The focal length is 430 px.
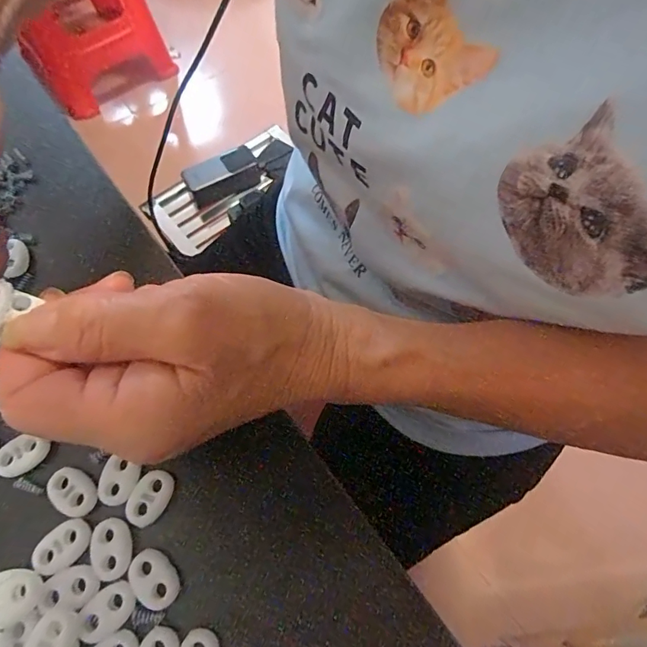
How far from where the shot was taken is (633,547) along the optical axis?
0.88m

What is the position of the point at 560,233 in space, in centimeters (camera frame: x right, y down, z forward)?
(7.9, -3.0, 14.3)

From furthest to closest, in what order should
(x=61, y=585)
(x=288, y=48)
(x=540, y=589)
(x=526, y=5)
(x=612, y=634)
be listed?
(x=540, y=589), (x=612, y=634), (x=288, y=48), (x=61, y=585), (x=526, y=5)

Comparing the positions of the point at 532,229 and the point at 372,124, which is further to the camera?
the point at 372,124

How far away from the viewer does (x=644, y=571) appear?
84.6 centimetres

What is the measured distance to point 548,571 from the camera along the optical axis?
95.1 centimetres

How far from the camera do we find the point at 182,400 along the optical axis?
13.1cm

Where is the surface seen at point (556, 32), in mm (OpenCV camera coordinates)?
(69, -87, 127)

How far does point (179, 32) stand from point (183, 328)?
5.263ft

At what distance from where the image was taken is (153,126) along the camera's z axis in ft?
4.66

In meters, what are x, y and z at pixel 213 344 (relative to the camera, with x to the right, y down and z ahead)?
(-0.035, 0.007, 0.135)

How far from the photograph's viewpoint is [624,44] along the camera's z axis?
0.12 metres

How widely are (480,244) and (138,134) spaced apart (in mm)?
1512

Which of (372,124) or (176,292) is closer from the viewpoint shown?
(176,292)

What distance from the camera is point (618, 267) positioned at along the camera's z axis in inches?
5.28

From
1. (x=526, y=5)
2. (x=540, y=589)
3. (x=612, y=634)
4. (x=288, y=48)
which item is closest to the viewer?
(x=526, y=5)

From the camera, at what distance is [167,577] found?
0.17 metres

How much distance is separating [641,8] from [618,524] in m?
1.11

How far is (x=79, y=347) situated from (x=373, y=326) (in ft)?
0.33

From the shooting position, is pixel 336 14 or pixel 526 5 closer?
pixel 526 5

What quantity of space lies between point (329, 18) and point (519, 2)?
7.9cm

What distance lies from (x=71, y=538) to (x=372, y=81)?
22.5 centimetres

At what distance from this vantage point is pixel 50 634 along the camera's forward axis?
0.508 feet
